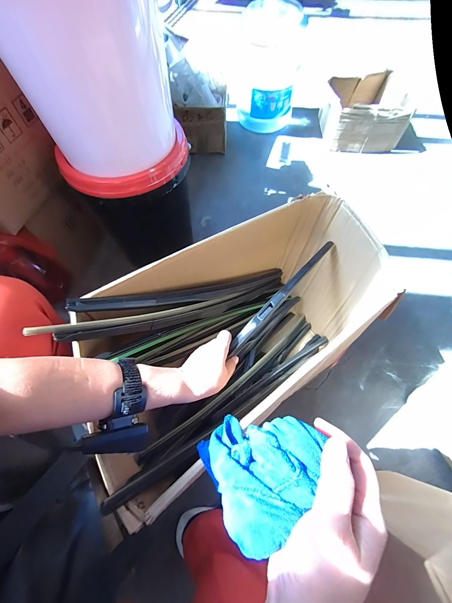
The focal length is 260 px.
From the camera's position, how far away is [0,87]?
48.0 cm

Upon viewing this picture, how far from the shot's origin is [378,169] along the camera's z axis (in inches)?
42.61

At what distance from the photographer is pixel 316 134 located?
1237 millimetres

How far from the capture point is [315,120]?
124.2cm

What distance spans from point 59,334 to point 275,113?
125.3 centimetres

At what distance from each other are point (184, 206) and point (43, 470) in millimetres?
751

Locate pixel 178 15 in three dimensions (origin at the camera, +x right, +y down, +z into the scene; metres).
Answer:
(-0.311, -1.888, 1.700)

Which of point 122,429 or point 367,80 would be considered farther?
point 367,80

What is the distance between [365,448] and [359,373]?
180mm

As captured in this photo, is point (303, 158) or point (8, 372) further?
point (303, 158)

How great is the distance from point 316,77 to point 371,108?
30.0 cm

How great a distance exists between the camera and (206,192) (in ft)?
3.267

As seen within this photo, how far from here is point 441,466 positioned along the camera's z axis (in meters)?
0.604

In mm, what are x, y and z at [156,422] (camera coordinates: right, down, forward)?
(-169, 294, 625)

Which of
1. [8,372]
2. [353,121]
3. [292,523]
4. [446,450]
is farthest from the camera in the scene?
[353,121]

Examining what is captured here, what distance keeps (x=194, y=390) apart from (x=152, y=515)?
14.1cm

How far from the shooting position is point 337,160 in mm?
1109

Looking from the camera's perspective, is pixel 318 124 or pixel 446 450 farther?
pixel 318 124

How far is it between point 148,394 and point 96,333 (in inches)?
5.14

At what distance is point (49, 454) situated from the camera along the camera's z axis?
34.9 centimetres

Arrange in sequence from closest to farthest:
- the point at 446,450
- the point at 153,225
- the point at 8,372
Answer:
the point at 8,372 < the point at 446,450 < the point at 153,225

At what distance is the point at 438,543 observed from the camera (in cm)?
25.5

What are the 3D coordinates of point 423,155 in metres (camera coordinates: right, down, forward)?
(0.840, -0.622, 1.098)
